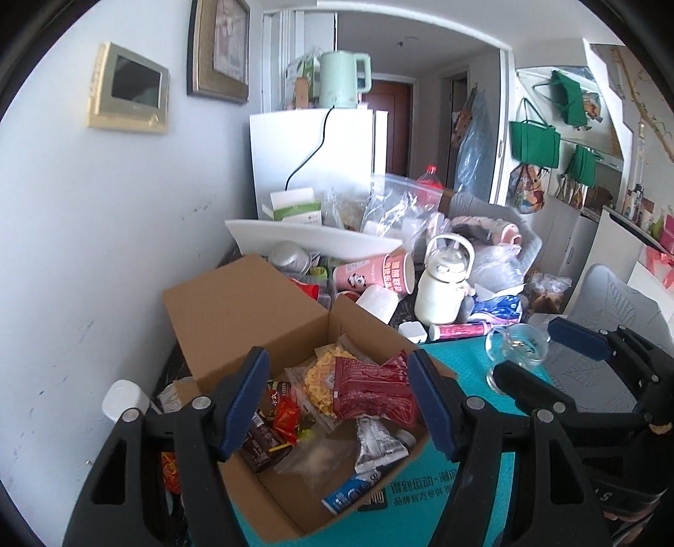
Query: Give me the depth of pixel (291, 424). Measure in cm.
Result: 28 centimeters
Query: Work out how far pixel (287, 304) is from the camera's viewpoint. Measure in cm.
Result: 42 centimeters
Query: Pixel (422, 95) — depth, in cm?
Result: 265 centimeters
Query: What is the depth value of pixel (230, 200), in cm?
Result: 86 centimeters
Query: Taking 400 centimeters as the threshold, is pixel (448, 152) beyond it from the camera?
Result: no
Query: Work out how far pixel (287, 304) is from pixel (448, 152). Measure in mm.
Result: 2903 millimeters
